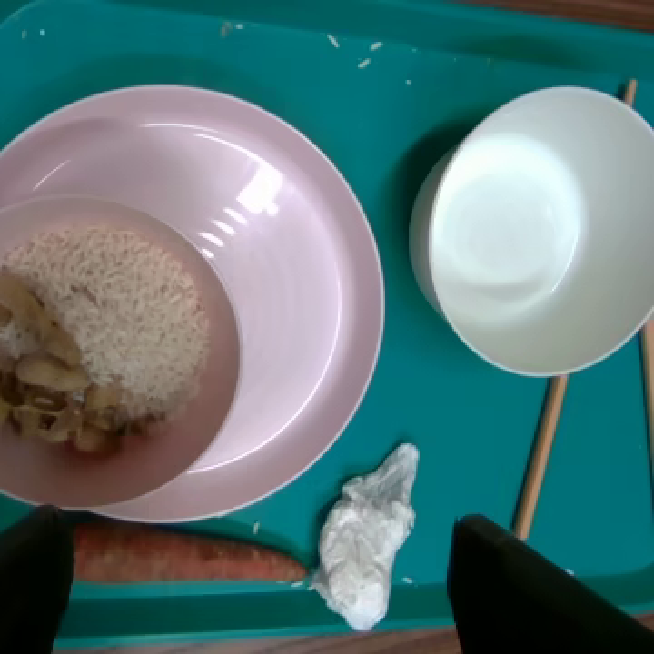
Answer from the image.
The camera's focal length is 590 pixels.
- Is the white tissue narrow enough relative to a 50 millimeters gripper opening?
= Yes.
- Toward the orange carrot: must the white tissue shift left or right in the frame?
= left
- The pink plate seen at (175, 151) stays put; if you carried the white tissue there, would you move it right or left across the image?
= left
